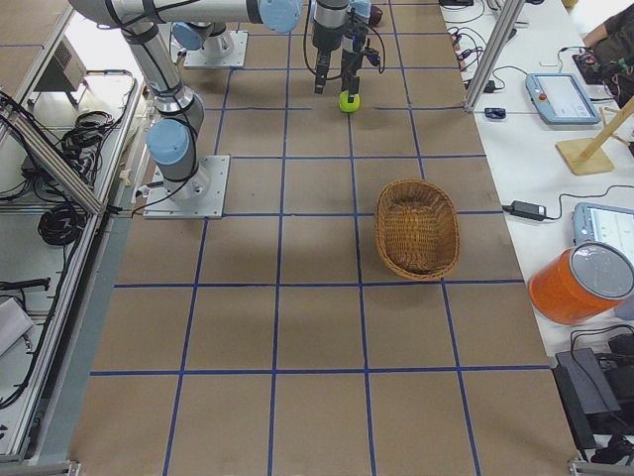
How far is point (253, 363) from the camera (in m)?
0.958
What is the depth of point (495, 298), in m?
1.036
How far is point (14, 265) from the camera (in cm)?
180.8
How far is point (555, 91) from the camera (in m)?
1.533
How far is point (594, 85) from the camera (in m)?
1.595
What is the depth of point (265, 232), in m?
1.151
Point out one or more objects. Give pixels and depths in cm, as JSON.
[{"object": "black power adapter", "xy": [532, 211], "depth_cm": 125.3}, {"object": "wicker basket", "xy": [417, 226], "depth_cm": 113.6}, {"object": "orange bucket with grey lid", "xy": [578, 283], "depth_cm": 92.4}, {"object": "wooden stand", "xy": [586, 156], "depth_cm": 136.5}, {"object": "black laptop stand", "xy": [595, 391], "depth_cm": 90.3}, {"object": "small blue device", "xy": [491, 112], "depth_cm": 149.1}]
